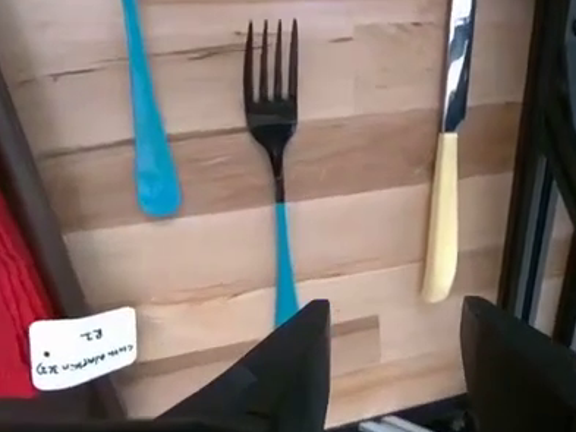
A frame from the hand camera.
Q: For the cream-yellow handle at pixel [443, 224] to be deleted by the crop, which half of the frame should be trimmed off, left or right?
A: Right
Q: If the gripper must avoid moving toward the cream-yellow handle at pixel [443, 224], should it shift right or left in the camera image?
A: Left
